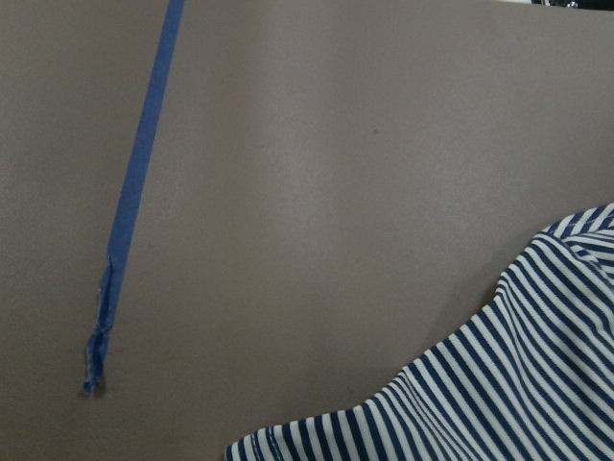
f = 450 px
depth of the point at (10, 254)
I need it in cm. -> 20.2 cm
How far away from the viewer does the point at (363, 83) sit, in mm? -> 259 mm
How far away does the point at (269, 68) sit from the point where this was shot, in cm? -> 25.9 cm
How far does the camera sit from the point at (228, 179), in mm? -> 226 mm
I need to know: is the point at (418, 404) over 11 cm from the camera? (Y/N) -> Y
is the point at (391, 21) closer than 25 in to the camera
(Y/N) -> Y
